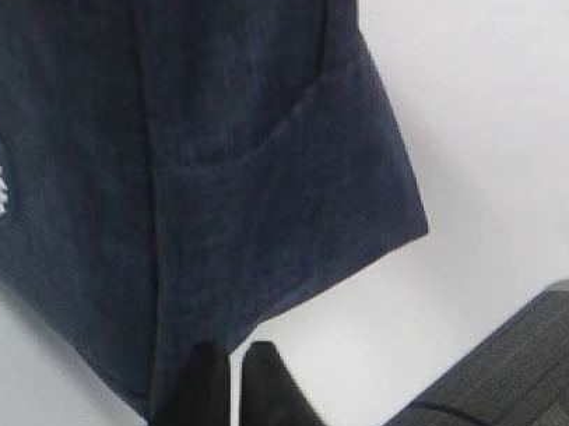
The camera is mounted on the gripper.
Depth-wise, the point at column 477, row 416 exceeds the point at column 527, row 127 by 769 mm.
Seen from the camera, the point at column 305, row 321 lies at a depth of 331 mm.
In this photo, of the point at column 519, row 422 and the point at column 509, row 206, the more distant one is the point at column 519, row 422.
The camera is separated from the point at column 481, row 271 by 385 mm.
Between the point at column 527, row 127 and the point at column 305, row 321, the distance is 213 mm.
